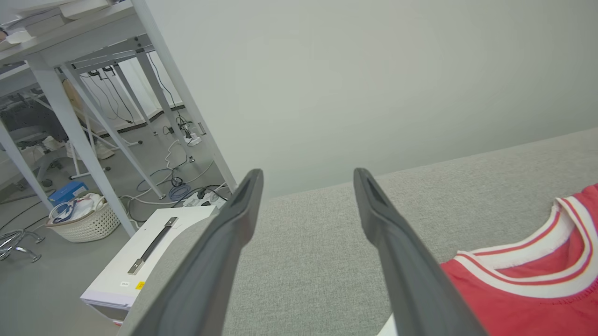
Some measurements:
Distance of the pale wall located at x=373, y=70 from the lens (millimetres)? About 492 millimetres.
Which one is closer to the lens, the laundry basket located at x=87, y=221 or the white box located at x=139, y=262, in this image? The white box.
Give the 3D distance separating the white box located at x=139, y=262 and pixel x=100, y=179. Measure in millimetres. About 419 millimetres.
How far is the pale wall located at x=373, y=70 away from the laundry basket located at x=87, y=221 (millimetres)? About 1315 millimetres.
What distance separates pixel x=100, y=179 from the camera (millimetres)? About 823 millimetres.
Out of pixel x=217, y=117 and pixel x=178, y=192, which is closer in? Pixel x=217, y=117.
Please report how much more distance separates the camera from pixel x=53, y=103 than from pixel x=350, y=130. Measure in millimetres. About 107 millimetres.
